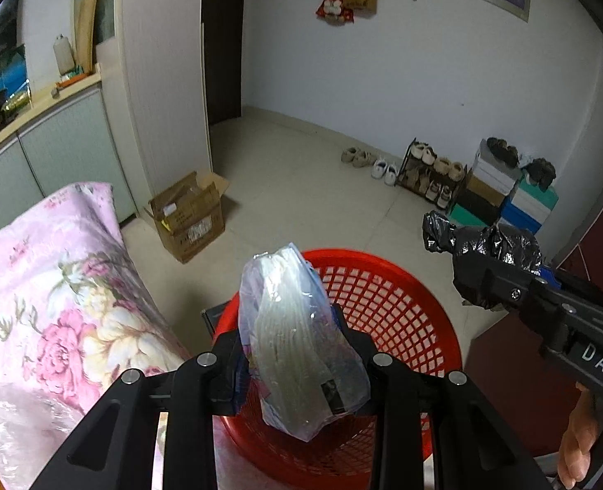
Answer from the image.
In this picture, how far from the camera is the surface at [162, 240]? The estimated depth of the surface at [162, 240] from the camera is 956 mm.
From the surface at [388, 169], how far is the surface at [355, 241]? Between the surface at [388, 169] and the surface at [355, 241], the distance is 667 mm.
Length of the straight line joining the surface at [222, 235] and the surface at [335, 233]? The actual distance between the surface at [222, 235] and the surface at [335, 233] is close to 523 mm.
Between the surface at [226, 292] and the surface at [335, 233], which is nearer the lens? From the camera's viewpoint, the closer of the surface at [335, 233] and the surface at [226, 292] is the surface at [226, 292].
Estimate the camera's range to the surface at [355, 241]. The camera sees the surface at [355, 241] at a depth of 1171 mm.
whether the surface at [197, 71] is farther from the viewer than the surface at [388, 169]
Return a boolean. False
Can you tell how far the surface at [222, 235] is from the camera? From the viewpoint of this photo, the surface at [222, 235] is 1107 mm away.
